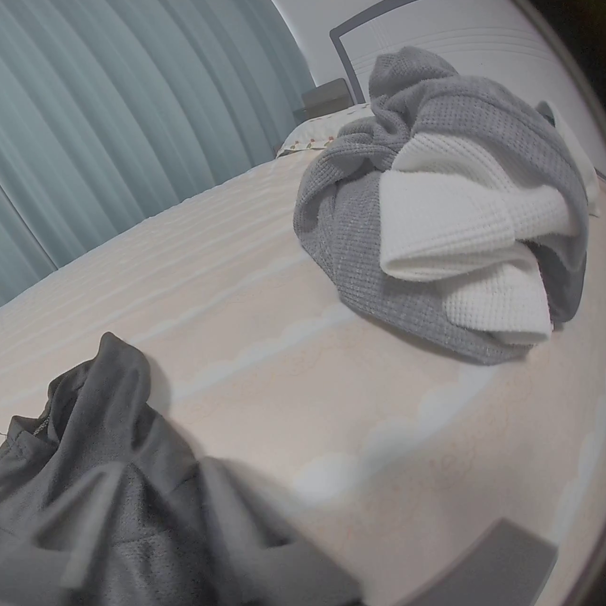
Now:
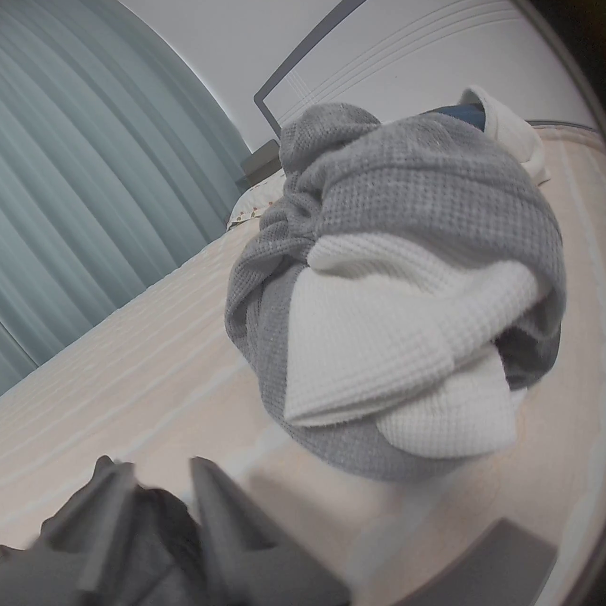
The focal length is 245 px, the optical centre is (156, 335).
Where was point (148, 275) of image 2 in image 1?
[184, 190]
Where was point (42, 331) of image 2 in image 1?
[66, 235]
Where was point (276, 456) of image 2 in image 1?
[343, 327]
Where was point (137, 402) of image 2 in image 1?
[184, 284]
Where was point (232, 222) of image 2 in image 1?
[284, 150]
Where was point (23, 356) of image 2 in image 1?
[44, 257]
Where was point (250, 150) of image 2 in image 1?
[315, 83]
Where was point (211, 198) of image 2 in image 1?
[264, 122]
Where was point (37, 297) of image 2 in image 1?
[65, 199]
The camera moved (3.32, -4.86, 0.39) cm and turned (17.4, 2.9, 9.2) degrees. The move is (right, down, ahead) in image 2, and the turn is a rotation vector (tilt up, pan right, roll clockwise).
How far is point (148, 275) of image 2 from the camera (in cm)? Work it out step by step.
Match in image 1: (184, 190)
Lens distortion: too large to triangulate
Depth ≈ 126.6 cm
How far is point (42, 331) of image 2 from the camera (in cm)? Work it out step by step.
Match in image 1: (66, 235)
Lens distortion: too large to triangulate
Depth ≈ 130.0 cm
